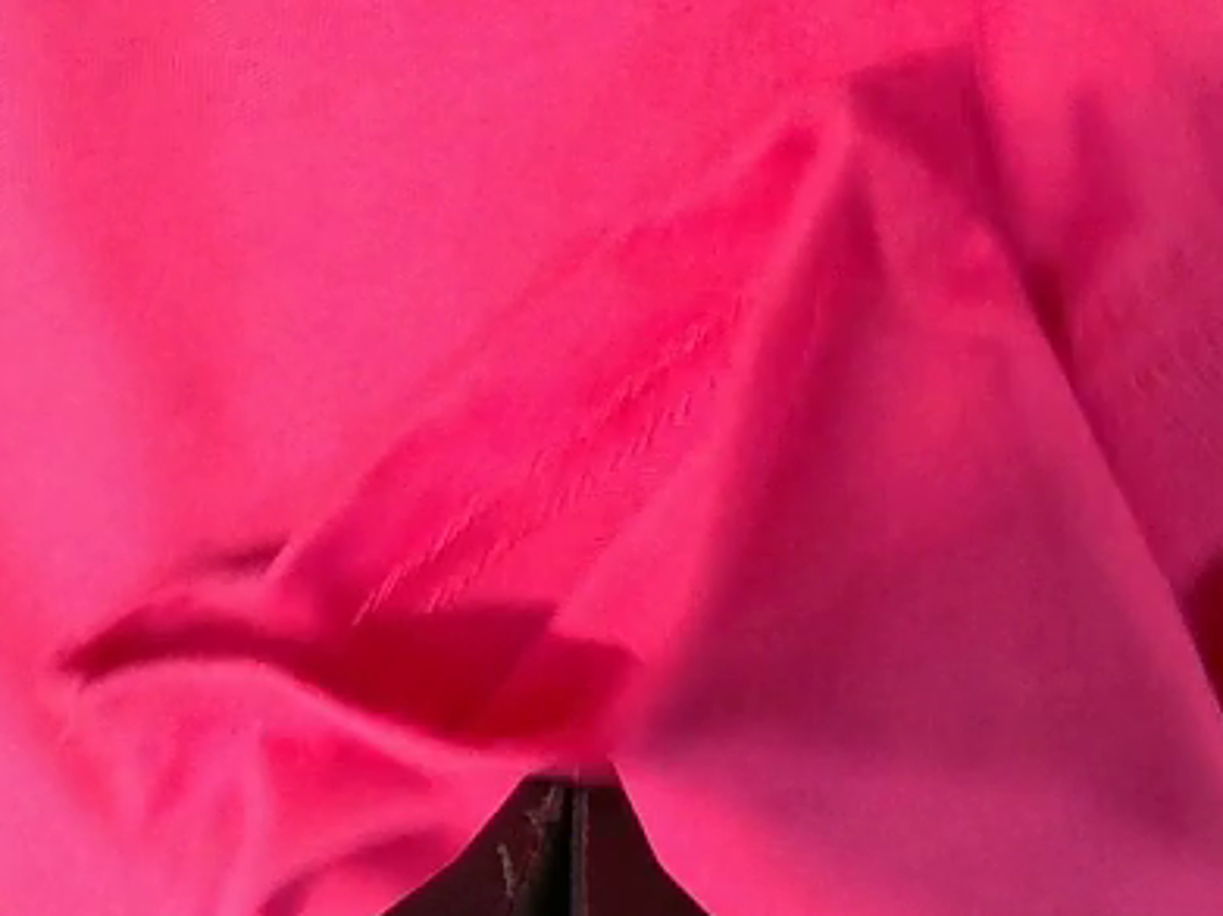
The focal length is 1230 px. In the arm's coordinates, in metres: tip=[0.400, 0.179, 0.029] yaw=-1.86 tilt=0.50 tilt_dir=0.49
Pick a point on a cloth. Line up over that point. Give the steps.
Cloth: at (918, 379)
Where the gripper would land: (615, 728)
Offset right in the image ≈ 0.033 m
Offset up in the image ≈ 0.051 m
Image right, in the arm's axes = (cos(yaw), sin(yaw)) = (cos(-1.86), sin(-1.86)) = (-0.285, -0.958)
Image up, in the arm's axes = (-sin(yaw), cos(yaw)) = (0.958, -0.285)
Move = offset right × image right + offset up × image up = 0.033 × (-0.285, -0.958) + 0.051 × (0.958, -0.285) = (0.039, -0.046) m
Target = tip + move = (0.400, 0.179) + (0.039, -0.046) = (0.439, 0.133) m
Distance to move = √(0.039² + (-0.046)²) = 0.060 m
Lined up to begin with (within 0.02 m)? 0.060 ≥ 0.02, so no
